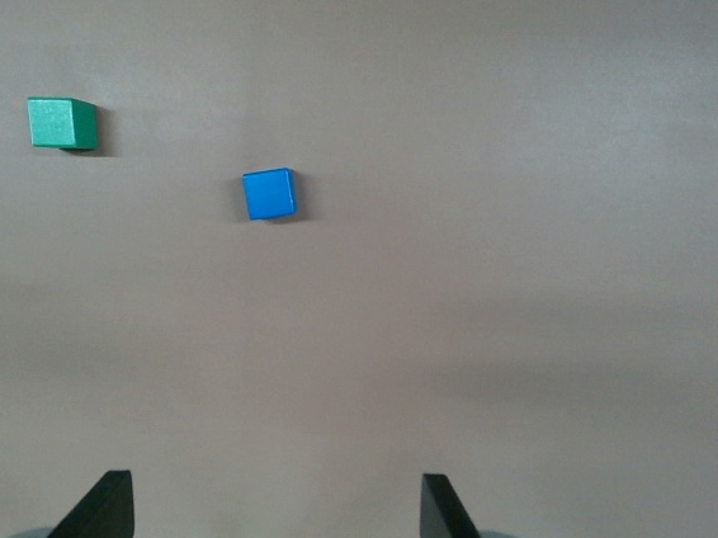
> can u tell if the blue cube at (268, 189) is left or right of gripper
left
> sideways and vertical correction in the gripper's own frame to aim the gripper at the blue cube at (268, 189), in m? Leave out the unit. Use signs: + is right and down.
[-0.036, -0.142]
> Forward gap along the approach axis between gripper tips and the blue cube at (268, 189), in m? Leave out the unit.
0.383
